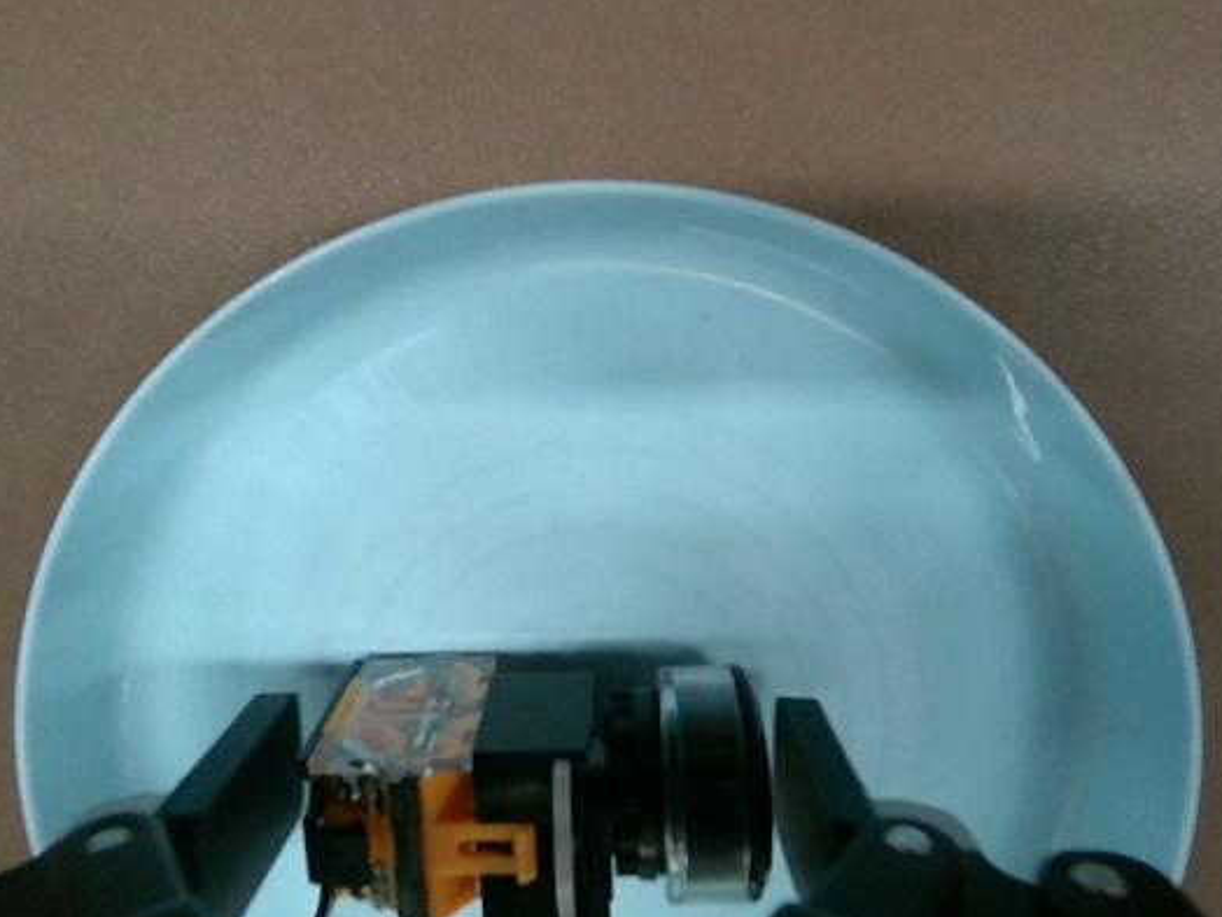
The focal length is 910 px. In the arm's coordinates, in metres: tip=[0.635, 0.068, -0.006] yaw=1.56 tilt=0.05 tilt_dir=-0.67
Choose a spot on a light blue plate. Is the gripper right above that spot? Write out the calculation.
Light blue plate: pixel (577, 414)
Going straight down, the gripper lands at: (536, 755)
Offset right in the image ~ 0.009 m
Offset up in the image ~ 0.064 m
Image right, in the arm's axes = (cos(yaw), sin(yaw)) = (cos(1.56), sin(1.56)) = (0.011, 1.000)
Image up, in the arm's axes = (-sin(yaw), cos(yaw)) = (-1.000, 0.011)
Move = offset right * image right + offset up * image up = 0.009 * (0.011, 1.000) + 0.064 * (-1.000, 0.011) = (-0.064, 0.010) m
New position = tip + move = (0.635, 0.068) + (-0.064, 0.010) = (0.571, 0.078) m
Length of the move = sqrt((-0.064)**2 + 0.010**2) = 0.065 m
Lined up (within 0.02 m)? 0.065 >= 0.02, so no
